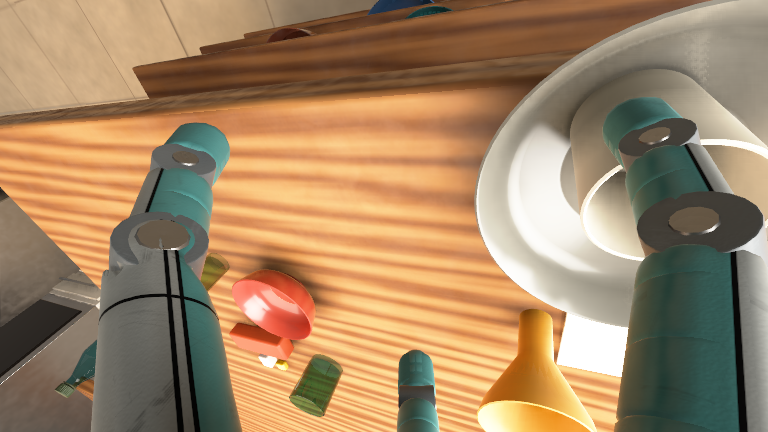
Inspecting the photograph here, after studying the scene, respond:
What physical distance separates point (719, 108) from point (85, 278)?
4.041 meters

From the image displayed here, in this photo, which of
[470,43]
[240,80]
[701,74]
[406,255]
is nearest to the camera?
[701,74]

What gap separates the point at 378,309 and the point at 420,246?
15.9 cm

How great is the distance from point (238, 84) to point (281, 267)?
0.453 m

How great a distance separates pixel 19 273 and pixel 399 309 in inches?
151.91

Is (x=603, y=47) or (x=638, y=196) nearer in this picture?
(x=638, y=196)

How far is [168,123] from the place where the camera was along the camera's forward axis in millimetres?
413

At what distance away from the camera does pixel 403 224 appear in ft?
1.247

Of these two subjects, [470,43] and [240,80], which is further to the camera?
[240,80]

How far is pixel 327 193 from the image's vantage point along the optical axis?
39.2 centimetres

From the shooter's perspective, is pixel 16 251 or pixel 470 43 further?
pixel 16 251

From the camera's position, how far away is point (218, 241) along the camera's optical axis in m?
0.539

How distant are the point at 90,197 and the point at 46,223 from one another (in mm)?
272

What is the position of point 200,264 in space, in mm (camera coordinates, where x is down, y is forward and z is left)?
(11, 73, 40)

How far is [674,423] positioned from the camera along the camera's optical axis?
43mm

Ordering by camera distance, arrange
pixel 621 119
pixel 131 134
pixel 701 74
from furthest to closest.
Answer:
pixel 131 134 > pixel 701 74 > pixel 621 119

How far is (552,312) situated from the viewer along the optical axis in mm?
383

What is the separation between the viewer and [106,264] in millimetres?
768

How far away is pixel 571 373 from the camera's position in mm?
437

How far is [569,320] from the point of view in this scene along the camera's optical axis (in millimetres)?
376

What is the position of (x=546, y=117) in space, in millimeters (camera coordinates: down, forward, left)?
(-72, 243, -119)

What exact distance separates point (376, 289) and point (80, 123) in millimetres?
485

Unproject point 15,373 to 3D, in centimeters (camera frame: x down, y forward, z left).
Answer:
(107.3, 227.0, 251.1)
